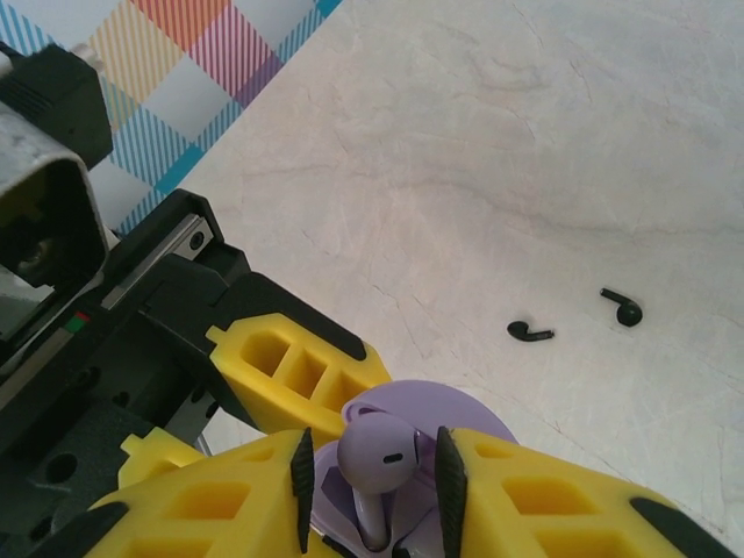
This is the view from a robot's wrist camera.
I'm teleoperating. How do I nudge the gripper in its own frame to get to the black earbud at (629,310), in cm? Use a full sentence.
You'd move 17.6 cm to the right, 8.2 cm down and 20.1 cm forward.

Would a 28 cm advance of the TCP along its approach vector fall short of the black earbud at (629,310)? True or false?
False.

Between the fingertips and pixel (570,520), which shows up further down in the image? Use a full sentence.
In the image, pixel (570,520) appears further down.

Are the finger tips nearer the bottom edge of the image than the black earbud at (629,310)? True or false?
True.

